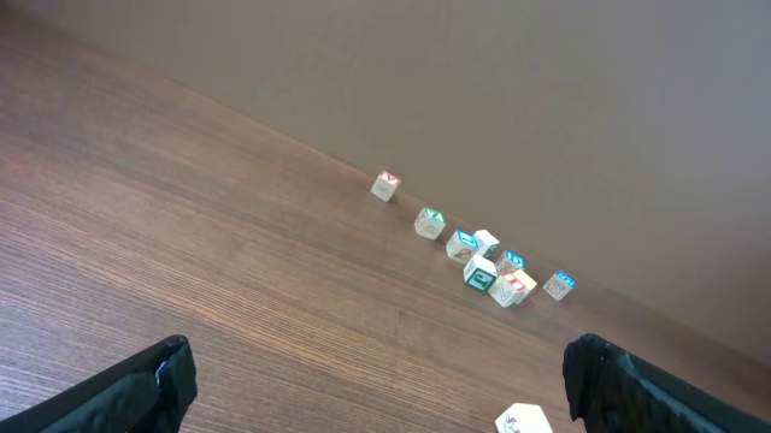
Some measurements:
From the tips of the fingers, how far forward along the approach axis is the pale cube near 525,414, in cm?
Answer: Close to 13.8 centimetres.
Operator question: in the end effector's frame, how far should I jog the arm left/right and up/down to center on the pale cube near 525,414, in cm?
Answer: Shift 11.0 centimetres to the right and 20.4 centimetres down.
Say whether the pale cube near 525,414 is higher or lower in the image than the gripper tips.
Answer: The pale cube near 525,414 is lower in the image.
